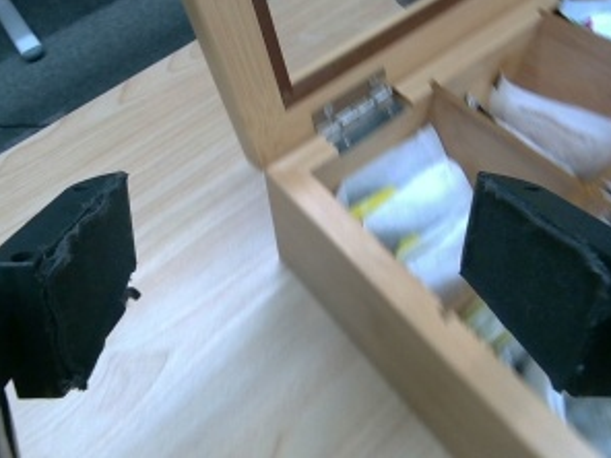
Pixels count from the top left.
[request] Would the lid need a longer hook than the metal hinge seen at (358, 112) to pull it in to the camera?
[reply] Yes.
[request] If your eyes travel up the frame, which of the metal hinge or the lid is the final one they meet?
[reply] The lid.
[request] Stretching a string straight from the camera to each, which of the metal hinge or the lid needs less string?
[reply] The metal hinge.
